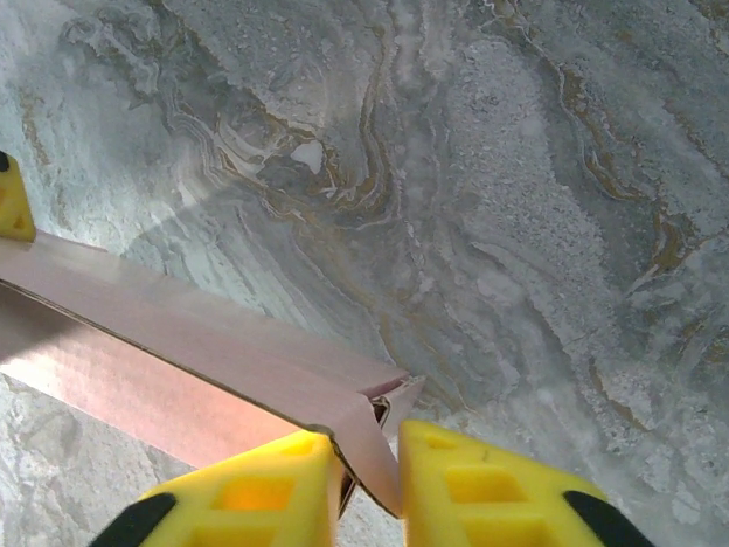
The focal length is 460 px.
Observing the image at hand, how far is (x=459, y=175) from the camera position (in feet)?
0.828

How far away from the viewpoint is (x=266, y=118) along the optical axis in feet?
0.929

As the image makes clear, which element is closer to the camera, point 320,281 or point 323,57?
point 320,281

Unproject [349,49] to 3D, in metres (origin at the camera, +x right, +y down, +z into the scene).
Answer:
(-0.009, -0.140, 0.283)

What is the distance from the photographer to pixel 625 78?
248 millimetres

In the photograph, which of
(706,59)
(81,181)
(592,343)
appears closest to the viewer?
(592,343)

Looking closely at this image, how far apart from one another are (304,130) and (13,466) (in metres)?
0.259

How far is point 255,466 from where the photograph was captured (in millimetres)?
73

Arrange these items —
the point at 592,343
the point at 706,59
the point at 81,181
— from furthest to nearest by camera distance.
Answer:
the point at 81,181 → the point at 706,59 → the point at 592,343

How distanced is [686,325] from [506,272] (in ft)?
0.284

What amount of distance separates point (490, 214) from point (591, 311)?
71mm

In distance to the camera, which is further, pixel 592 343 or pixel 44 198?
pixel 44 198

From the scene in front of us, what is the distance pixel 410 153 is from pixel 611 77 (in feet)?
0.386

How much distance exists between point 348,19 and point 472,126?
0.364 feet

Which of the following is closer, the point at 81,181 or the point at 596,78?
the point at 596,78

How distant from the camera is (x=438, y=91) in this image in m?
0.266

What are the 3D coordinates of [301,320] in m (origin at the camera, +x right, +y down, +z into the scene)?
(-0.034, 0.026, 0.250)

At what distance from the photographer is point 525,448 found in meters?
0.217

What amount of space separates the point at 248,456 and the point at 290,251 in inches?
7.49

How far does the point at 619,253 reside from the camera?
0.750 feet

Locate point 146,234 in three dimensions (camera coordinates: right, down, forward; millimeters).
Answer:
(-134, -24, 280)

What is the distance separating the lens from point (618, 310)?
22.3 cm

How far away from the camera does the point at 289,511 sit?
0.061 meters
